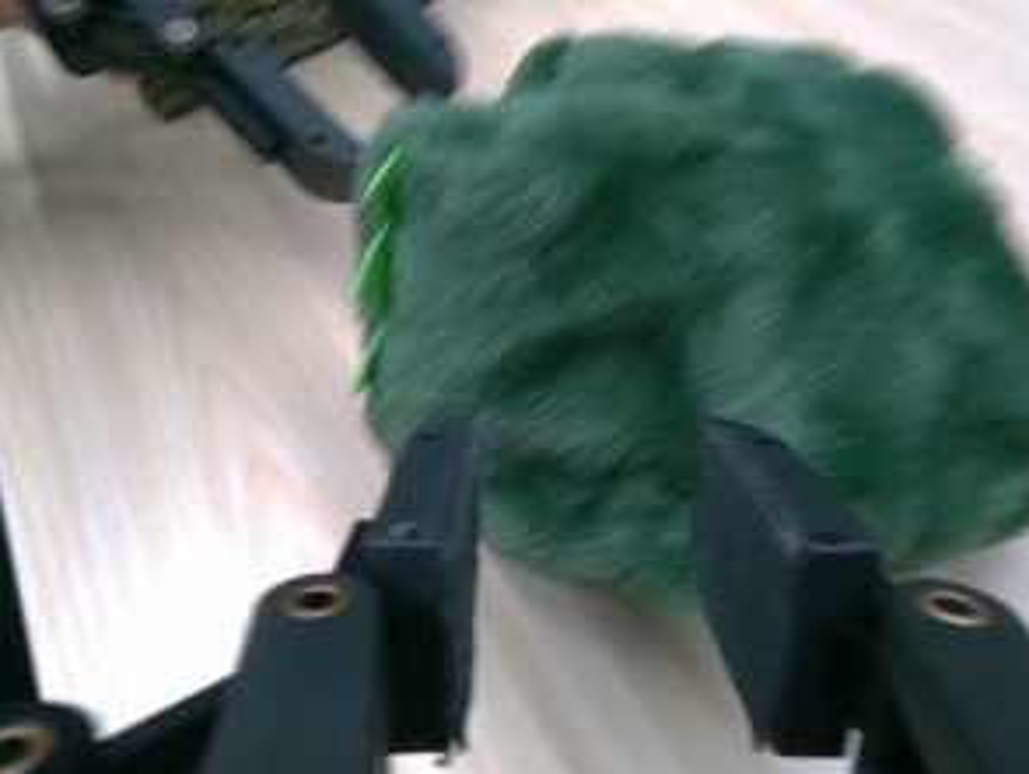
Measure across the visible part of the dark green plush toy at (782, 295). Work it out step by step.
True size ~ 12.4 cm
Endpoints: (370, 365), (1012, 256)
Apparent size = sqrt((1012 - 370)**2 + (365 - 256)**2) = 651 px
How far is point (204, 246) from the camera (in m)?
0.27
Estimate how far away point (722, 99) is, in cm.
15.4
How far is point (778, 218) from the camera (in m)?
0.13
